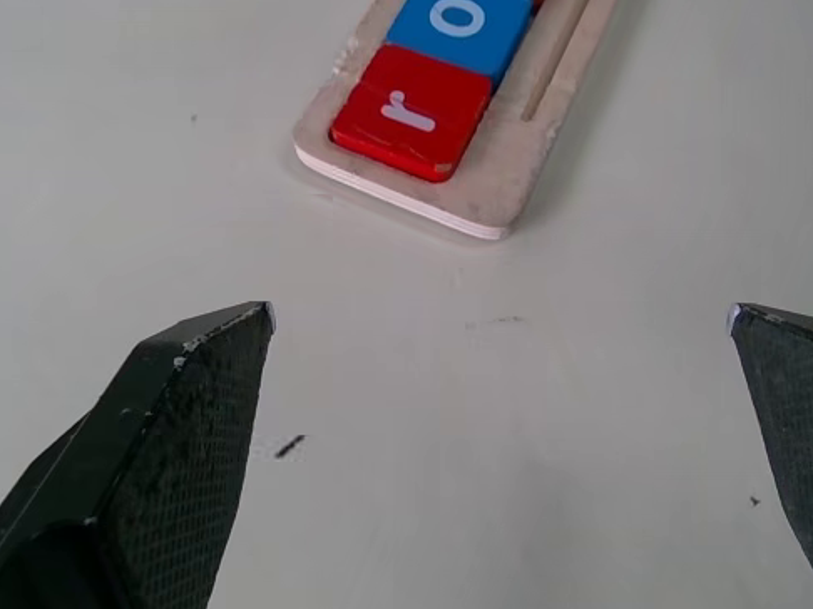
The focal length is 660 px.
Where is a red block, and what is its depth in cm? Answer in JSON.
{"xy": [412, 114], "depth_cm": 16.2}
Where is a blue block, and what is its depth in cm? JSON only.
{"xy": [464, 19], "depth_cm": 17.4}
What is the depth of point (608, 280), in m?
0.164
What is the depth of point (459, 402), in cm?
15.1
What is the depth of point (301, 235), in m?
0.164
